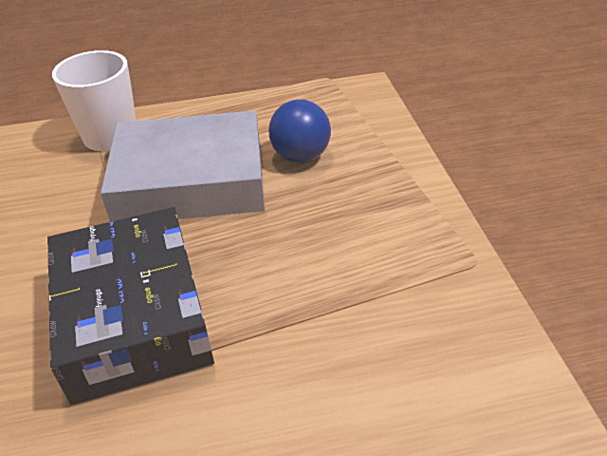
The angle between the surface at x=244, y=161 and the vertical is 90°.
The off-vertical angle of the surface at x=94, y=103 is 5°.
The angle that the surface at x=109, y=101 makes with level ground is 85°.
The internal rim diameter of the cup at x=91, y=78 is 7.1 cm.
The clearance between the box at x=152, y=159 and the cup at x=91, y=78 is 1.0 cm.
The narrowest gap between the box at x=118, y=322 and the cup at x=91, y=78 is 17.8 cm.
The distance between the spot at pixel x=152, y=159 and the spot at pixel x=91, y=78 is 16.6 cm.
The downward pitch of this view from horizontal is 43°.
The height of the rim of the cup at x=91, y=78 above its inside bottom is 7.9 cm.
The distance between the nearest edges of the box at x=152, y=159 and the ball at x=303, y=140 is 1.1 cm.
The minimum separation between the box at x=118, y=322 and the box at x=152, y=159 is 3.8 cm.
